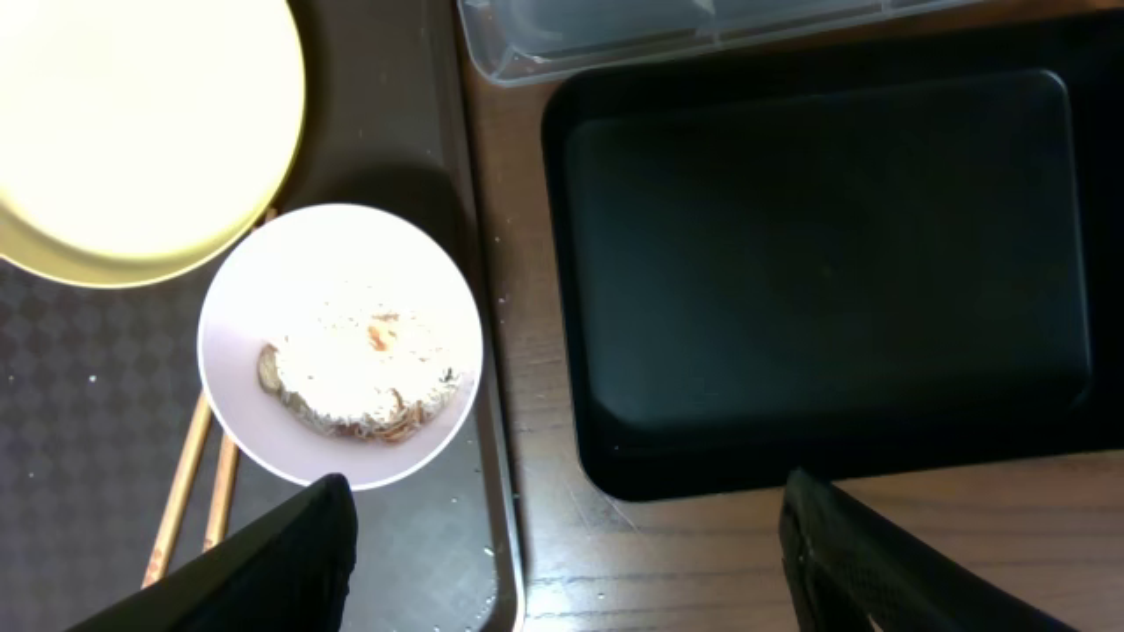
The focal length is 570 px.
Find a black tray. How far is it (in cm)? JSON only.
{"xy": [836, 209], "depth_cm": 28.0}
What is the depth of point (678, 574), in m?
0.292
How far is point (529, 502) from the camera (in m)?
0.290
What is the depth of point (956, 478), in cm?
28.9
